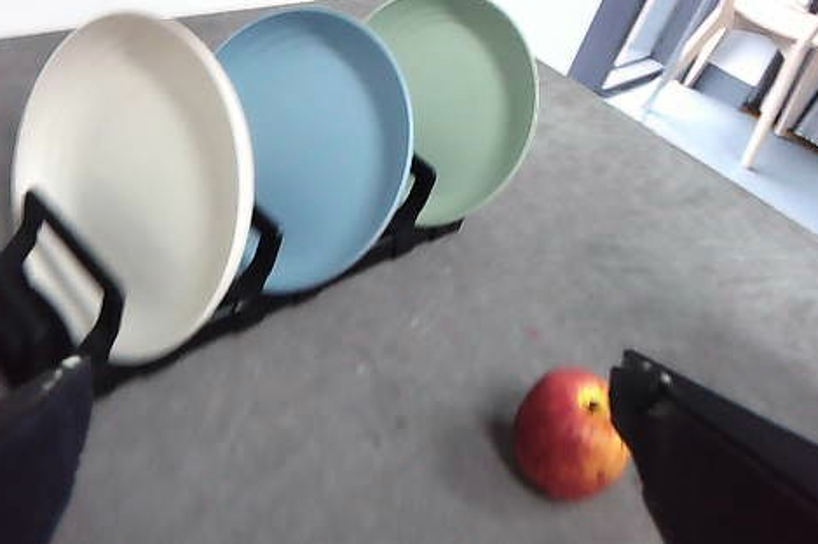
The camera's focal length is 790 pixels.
Should someone who says the apple appears right of the gripper in the wrist camera view be corrected? Answer: no
When the apple is dragged toward the photo's centre, which side of it trails, left or right? Answer: right
